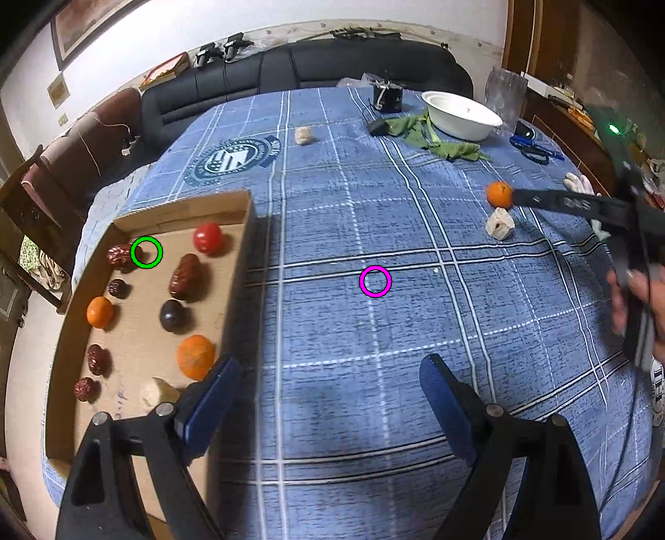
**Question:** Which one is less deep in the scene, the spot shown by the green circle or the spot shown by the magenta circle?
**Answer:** the spot shown by the magenta circle

